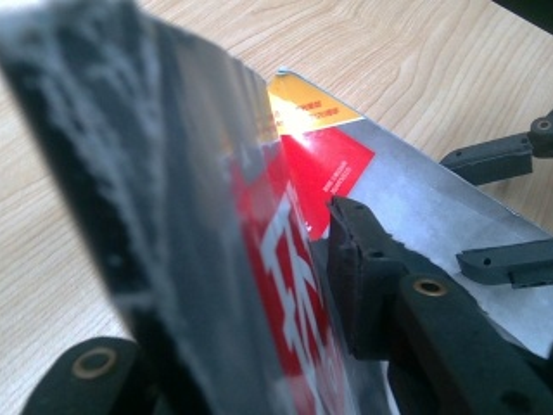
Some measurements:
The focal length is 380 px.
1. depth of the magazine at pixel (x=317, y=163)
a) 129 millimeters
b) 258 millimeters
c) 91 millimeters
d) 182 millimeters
d)
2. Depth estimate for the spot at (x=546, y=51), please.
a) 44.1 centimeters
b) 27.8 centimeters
b)
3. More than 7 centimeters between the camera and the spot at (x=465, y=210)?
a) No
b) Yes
b)
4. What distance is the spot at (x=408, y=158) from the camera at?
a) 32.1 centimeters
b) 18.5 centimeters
b)
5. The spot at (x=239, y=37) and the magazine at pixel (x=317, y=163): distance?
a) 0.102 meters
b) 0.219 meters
a)
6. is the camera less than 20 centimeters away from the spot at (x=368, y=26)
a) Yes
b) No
b)
